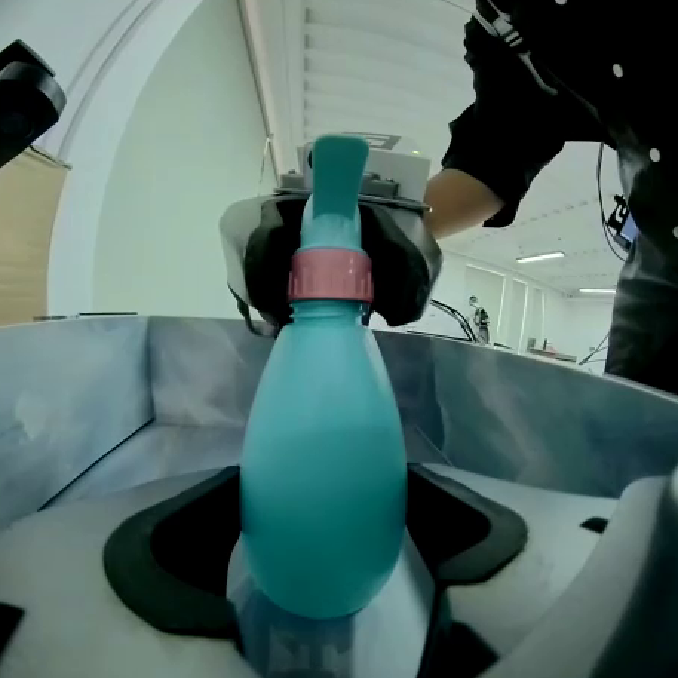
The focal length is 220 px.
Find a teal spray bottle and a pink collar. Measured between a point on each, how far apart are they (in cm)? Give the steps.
Teal spray bottle: at (322, 469), depth ≈ 6.1 cm
Pink collar: at (331, 276), depth ≈ 6.6 cm
Gap across the image ≈ 5.8 cm
Depth gap = 6.6 − 6.1 = 0.5 cm
Total distance = √(gap across the image² + depth gap²) = √(5.8² + 0.5²) = 5.8 cm
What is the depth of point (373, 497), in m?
0.06
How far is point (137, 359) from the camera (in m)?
0.23
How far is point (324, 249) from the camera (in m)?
0.07
